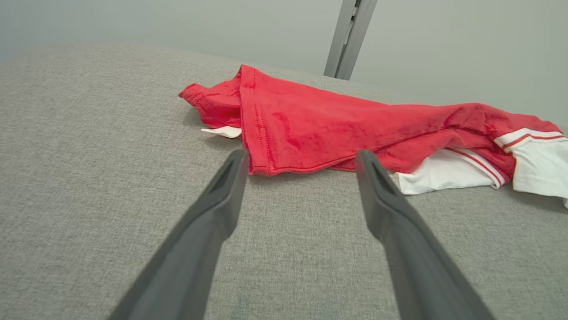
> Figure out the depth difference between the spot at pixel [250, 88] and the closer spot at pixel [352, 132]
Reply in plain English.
7cm farther.
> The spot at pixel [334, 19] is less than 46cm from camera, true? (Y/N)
N
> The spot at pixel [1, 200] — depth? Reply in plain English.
That's 18cm.
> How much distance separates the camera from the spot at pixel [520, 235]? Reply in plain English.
I'd estimate 22cm.
